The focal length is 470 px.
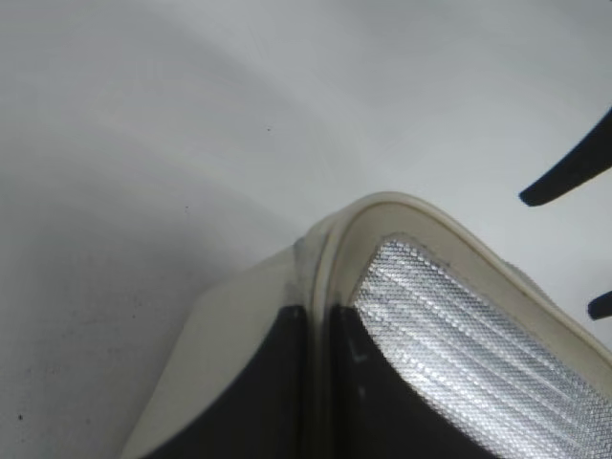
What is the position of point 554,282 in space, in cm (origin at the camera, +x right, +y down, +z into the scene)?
(18.7, 5.2, 35.7)

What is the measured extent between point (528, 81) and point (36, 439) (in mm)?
448

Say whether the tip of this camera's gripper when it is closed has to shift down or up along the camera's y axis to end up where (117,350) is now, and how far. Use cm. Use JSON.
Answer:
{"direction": "down", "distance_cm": 3.2}

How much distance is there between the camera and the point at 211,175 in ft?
0.931

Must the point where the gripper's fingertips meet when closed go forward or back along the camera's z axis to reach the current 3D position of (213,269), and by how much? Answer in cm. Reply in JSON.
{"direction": "forward", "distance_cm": 14.5}

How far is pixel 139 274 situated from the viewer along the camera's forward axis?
249mm

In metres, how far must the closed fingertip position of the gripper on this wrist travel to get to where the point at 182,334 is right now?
0.145

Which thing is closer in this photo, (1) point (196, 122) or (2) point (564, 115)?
(1) point (196, 122)

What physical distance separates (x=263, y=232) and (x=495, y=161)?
209 millimetres

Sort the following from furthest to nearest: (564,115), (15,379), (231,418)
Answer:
(564,115), (15,379), (231,418)

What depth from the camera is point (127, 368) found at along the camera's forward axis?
0.761 ft

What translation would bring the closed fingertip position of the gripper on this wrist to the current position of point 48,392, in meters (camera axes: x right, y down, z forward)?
(-0.120, 0.046, 0.096)

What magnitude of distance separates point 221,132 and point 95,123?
0.235 feet

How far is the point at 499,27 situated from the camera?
444 mm

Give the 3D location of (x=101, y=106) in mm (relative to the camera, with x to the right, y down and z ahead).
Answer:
(-117, -62, 272)

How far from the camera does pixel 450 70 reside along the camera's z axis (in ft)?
1.305

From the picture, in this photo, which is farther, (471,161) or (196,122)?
(471,161)

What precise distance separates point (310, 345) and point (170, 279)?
166 millimetres

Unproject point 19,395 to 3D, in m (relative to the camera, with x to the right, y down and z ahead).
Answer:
(-0.128, 0.081, 0.212)

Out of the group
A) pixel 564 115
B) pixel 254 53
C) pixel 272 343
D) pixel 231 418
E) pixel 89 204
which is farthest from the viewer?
pixel 564 115

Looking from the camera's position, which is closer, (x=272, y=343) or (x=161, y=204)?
(x=272, y=343)

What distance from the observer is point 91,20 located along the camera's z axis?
287mm

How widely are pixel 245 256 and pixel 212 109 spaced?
9.8 cm

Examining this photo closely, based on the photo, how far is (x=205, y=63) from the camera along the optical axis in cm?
30.9

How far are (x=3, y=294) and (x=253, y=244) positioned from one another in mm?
126

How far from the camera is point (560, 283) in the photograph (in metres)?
0.360

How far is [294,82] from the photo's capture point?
33.1 centimetres
